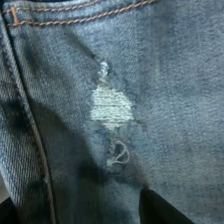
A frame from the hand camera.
Of the spot at x=169, y=211 and the jeans @ x=201, y=95, the lower depth value goes to the spot at x=169, y=211.
The spot at x=170, y=133 appears at a camera distance of 9.8 cm.
The straight-line distance between the spot at x=22, y=63 and the spot at x=108, y=181 is 6.4 cm.
